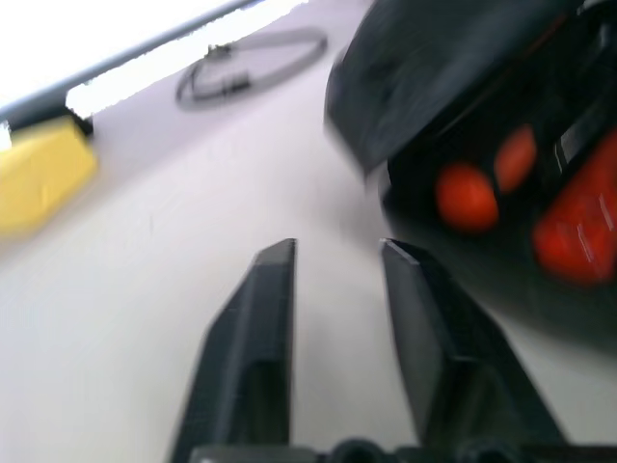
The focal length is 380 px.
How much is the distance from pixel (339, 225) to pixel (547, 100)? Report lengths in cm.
roughly 9.0 cm
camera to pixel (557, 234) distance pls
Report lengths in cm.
roughly 11.9 cm
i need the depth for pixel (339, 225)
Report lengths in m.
roughly 0.170 m
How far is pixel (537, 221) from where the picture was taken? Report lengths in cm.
roughly 12.8 cm
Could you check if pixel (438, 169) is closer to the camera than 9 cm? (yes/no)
no
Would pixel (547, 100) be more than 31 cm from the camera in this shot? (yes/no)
no
